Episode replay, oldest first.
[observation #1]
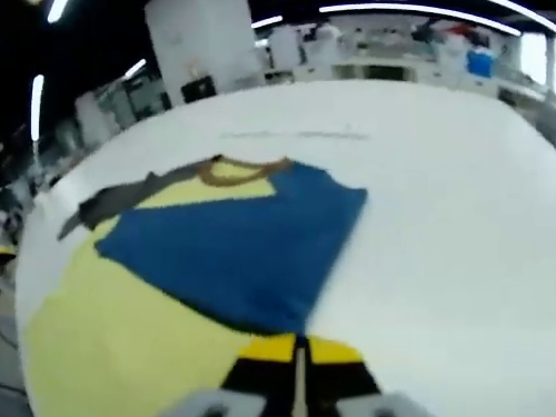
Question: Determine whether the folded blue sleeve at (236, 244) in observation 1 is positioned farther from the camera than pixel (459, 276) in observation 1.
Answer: yes

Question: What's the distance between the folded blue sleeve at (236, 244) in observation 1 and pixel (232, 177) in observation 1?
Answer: Somewhere around 125 mm.

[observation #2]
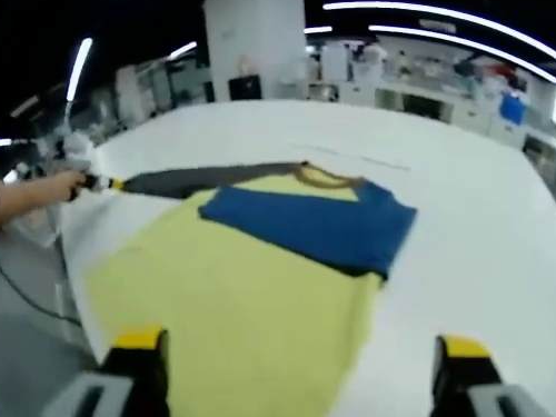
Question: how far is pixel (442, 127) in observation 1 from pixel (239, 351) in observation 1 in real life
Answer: Straight line: 429 mm.

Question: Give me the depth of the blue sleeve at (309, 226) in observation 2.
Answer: Maybe 304 mm.

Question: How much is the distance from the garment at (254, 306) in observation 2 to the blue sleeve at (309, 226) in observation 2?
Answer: That's roughly 131 mm.

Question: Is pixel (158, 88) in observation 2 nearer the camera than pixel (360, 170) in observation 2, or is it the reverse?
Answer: Pixel (360, 170) in observation 2 is nearer the lens.

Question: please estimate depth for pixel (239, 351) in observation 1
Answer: About 121 mm.

